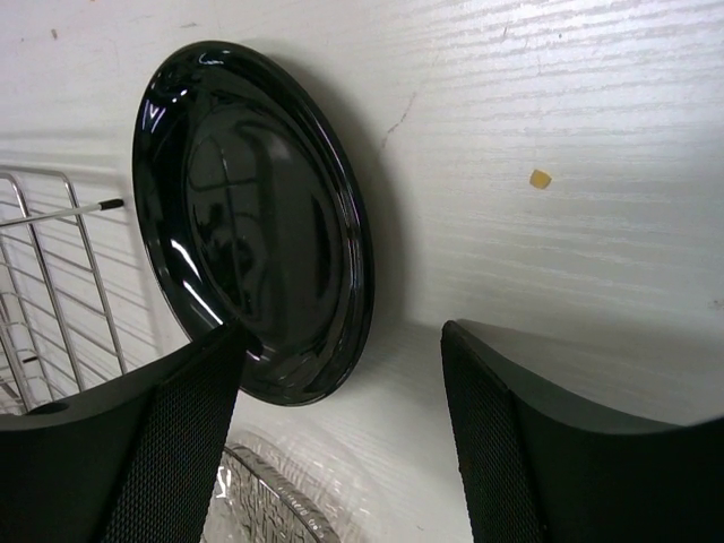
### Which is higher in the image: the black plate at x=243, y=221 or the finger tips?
The black plate at x=243, y=221

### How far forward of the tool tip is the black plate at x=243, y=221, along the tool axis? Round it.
2 inches

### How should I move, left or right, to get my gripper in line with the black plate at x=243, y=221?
Left

